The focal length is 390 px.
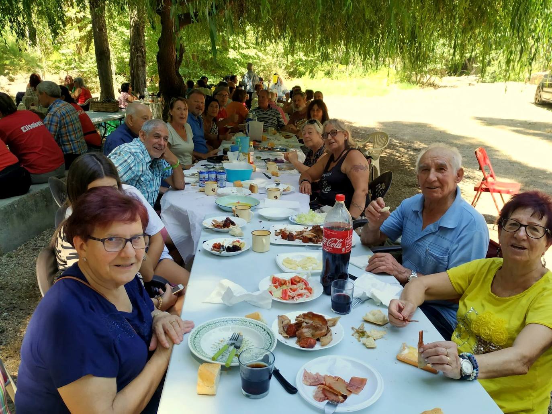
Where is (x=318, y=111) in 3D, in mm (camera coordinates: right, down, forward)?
(774, -1730, 6984)

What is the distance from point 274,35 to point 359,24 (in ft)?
8.21

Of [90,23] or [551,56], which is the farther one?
[90,23]

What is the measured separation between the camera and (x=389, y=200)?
6.79 meters

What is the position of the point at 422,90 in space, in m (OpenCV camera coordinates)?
(9.45, -7.53, 24.84)

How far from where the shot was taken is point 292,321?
1.61 meters

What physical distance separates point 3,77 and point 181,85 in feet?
80.5

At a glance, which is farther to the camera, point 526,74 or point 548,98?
point 548,98

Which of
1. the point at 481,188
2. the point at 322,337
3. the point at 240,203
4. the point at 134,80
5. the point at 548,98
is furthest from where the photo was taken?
the point at 548,98

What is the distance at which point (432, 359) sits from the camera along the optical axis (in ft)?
4.26

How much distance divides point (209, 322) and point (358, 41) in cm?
322

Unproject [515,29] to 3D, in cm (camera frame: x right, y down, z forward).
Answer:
(167, -124, 269)

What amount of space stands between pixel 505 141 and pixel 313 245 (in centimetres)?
1201

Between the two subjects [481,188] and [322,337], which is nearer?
[322,337]

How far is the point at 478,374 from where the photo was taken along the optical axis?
4.50ft

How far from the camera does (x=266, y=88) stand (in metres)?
20.0

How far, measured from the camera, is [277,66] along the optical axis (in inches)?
1117

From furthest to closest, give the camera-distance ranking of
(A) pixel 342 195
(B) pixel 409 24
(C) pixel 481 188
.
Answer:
(C) pixel 481 188 > (B) pixel 409 24 > (A) pixel 342 195

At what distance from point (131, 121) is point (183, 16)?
2111 millimetres

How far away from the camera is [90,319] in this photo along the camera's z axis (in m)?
1.25

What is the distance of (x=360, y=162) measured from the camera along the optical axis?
365cm

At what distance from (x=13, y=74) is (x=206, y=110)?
85.6 ft

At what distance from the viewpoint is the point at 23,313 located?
3373 mm
